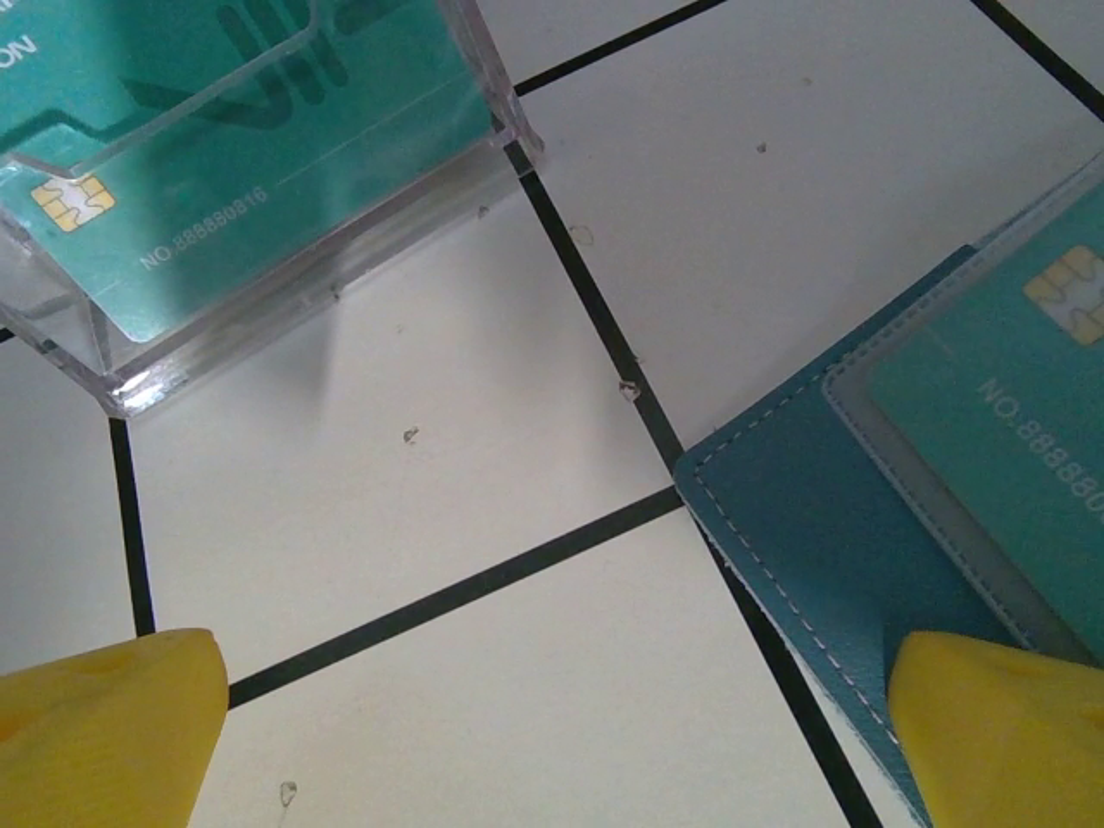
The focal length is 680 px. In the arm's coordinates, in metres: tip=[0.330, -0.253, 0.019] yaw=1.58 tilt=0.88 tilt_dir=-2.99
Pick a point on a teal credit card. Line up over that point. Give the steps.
Teal credit card: pixel (994, 388)
Where the gripper would land: (573, 671)
Gap right in the image: about 0.064 m
Gap up in the image: about 0.038 m
Image right, in the arm's axes = (cos(yaw), sin(yaw)) = (cos(1.58), sin(1.58)) = (-0.009, 1.000)
Image up, in the arm's axes = (-sin(yaw), cos(yaw)) = (-1.000, -0.009)
Move = gap right * image right + gap up * image up = 0.064 * (-0.009, 1.000) + 0.038 * (-1.000, -0.009) = (-0.039, 0.064) m
New position = tip + move = (0.330, -0.253) + (-0.039, 0.064) = (0.291, -0.189) m
Distance to move = sqrt((-0.039)^2 + 0.064^2) = 0.075 m
Lined up to begin with (within 0.02 m)? 0.075 >= 0.02, so no
